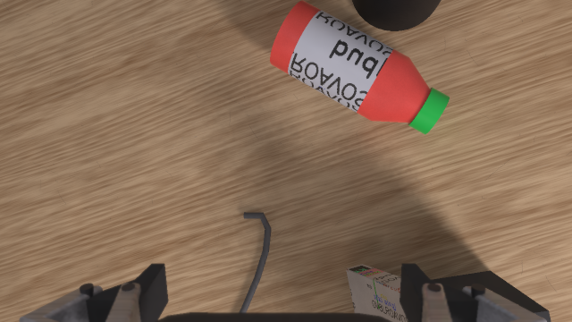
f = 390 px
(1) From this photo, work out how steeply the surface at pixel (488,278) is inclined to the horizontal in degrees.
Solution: 90
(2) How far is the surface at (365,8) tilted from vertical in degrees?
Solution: 0
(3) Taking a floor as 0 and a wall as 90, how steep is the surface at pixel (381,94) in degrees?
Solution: 25
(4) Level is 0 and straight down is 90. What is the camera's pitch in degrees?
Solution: 83
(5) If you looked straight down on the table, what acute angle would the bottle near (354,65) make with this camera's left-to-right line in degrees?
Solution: 30
